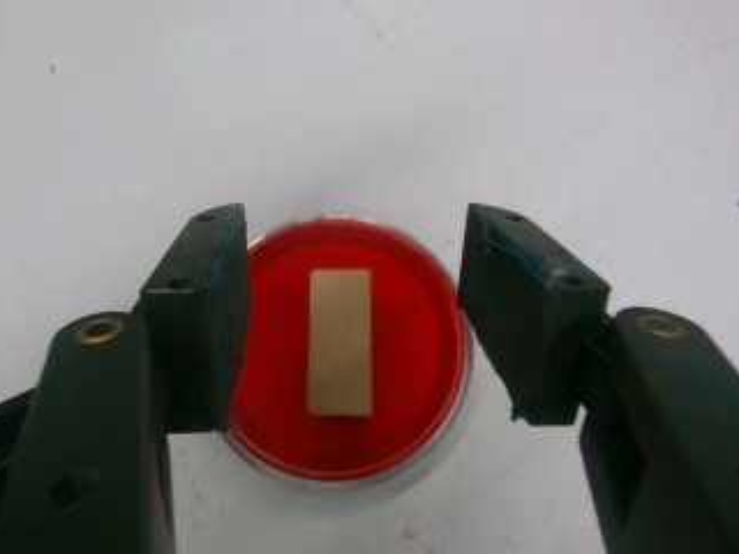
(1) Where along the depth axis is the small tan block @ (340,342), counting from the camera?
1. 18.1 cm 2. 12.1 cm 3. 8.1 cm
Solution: 2.
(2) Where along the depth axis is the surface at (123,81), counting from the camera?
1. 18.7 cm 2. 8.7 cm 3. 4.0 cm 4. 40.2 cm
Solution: 1.
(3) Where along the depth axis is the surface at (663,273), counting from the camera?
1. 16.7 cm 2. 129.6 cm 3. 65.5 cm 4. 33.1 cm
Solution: 1.
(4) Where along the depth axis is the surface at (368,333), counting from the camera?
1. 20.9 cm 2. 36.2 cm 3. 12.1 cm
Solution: 3.
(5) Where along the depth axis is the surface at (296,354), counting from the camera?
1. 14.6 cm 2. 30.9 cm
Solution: 1.
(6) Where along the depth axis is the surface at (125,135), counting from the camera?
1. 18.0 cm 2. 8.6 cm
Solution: 1.
